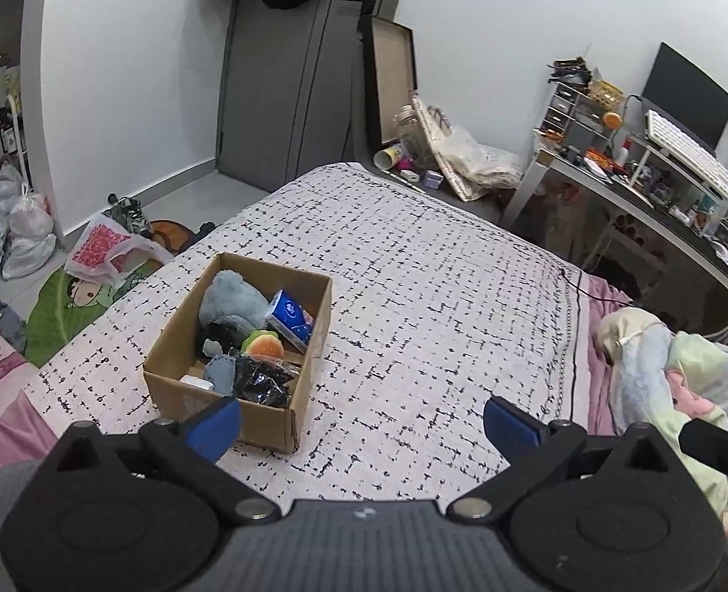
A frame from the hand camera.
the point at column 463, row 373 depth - 47.6cm
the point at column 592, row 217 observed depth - 101.0cm
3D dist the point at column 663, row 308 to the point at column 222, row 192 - 191.7cm
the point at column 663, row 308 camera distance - 101.7cm
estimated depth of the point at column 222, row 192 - 161.2cm
